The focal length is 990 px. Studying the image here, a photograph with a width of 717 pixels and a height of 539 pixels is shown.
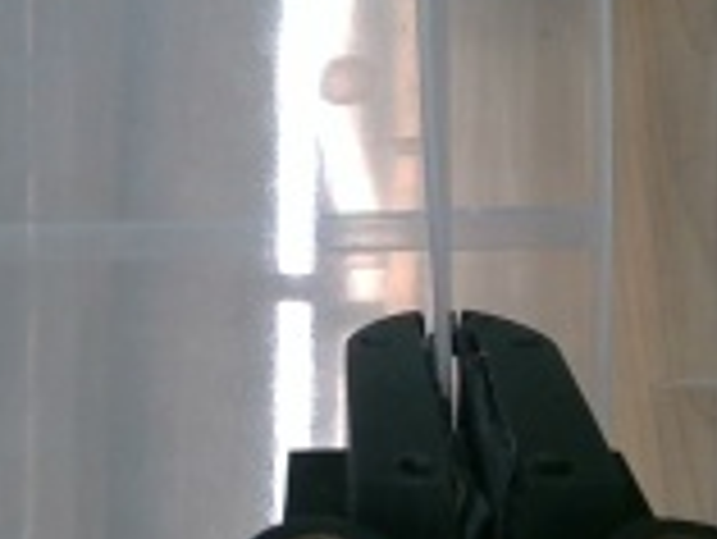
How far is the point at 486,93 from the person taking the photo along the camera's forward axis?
0.28 meters

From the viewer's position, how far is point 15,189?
0.24m

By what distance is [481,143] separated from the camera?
27.8 cm

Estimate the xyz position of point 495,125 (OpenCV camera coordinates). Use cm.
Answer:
(3.8, -3.9, 27.8)

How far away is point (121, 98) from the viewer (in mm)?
231

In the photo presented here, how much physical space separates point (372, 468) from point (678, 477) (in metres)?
0.20

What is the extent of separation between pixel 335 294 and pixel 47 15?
3.81 inches

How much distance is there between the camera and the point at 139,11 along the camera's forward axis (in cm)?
23.1

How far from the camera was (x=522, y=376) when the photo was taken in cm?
10.0

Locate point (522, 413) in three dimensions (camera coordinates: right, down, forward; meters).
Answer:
(0.015, 0.013, 0.090)

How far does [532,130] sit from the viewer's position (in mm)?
276

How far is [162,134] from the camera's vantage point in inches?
8.99

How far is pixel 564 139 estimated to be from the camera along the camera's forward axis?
275mm

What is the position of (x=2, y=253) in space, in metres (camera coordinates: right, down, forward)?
(-0.086, -0.004, 0.237)
